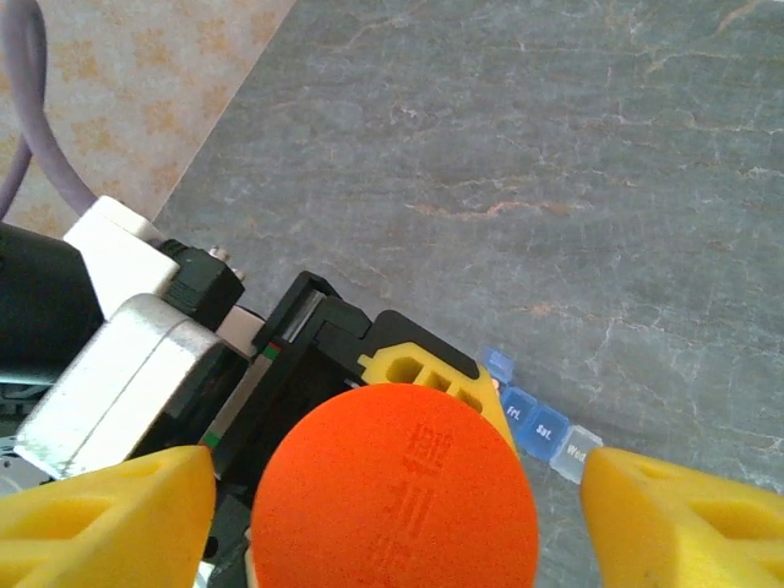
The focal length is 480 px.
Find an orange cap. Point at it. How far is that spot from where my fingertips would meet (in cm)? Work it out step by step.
Where the fingertips would meet: pixel (398, 470), depth ≈ 9.3 cm
Orange cap: pixel (393, 486), depth ≈ 8.2 cm
Forward = object depth - fingertip depth = 8.2 - 9.3 = -1.1 cm
Right of the fingertips ≈ -0.1 cm
Down from the fingertips ≈ -0.2 cm
Total distance = √(forward² + right² + down²) = √((-1.1)² + (-0.1)² + (-0.2)²) = 1.1 cm
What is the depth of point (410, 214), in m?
0.521
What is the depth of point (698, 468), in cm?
35.9
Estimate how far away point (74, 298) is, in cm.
17.3
